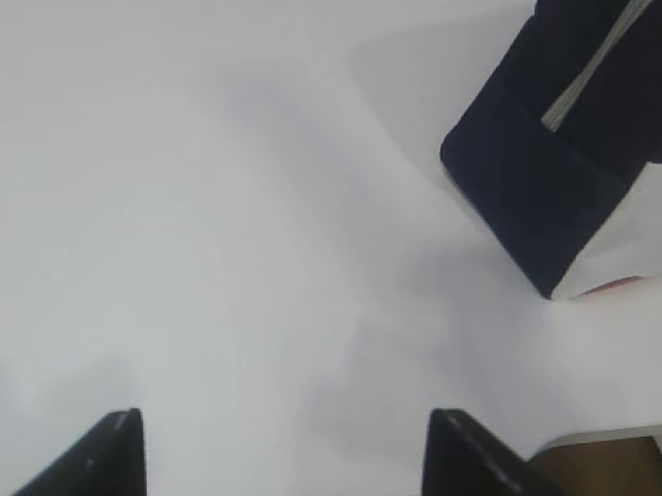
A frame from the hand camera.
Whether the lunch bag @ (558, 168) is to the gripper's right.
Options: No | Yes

Yes

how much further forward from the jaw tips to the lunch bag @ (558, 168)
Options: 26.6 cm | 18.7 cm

26.6 cm

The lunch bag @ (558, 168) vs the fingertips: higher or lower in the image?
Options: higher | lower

higher

